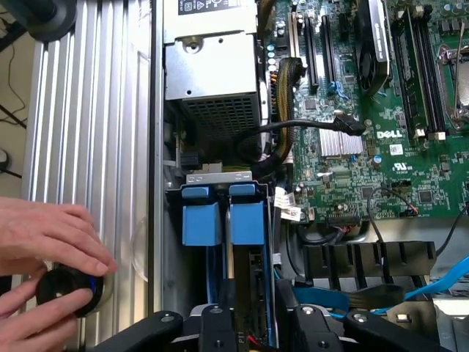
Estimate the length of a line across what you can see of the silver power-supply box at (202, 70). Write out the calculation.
Actual span ~ 6.4 cm
Endpoints: (165, 71), (256, 69)
Span in the image = sqrt((256 - 165)**2 + (71 - 69)**2) = 91 px
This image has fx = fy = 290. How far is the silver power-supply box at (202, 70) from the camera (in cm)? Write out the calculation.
Depth = focal length * actual span / span in the image = 290 * 6.4 / 91 = 20.4 cm
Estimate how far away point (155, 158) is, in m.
0.187
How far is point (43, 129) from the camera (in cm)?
40.5
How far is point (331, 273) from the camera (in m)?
0.234
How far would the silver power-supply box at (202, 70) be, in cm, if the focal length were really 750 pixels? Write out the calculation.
Depth = focal length * actual span / span in the image = 750 * 6.4 / 91 = 52.7 cm
